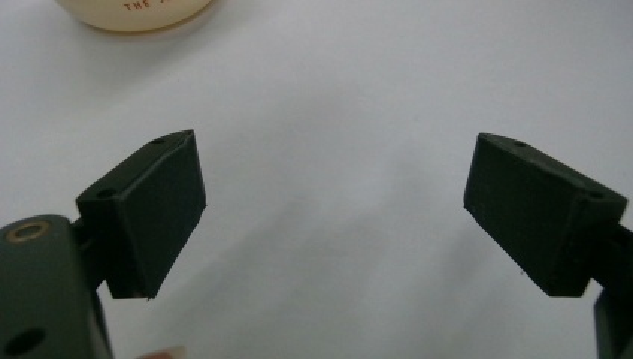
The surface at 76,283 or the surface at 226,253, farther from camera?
the surface at 226,253

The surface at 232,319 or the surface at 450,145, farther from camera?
the surface at 450,145

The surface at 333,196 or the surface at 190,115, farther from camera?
the surface at 190,115

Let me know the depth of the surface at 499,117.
15.4 centimeters

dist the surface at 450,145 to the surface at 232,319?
11.6 centimeters

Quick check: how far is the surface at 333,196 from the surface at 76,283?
9.7 centimeters

